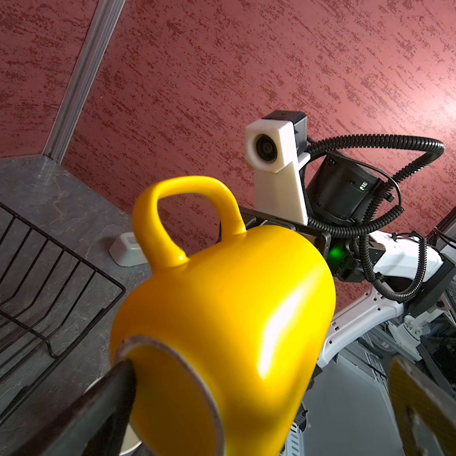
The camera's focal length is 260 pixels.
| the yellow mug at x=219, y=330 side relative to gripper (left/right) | Left. |
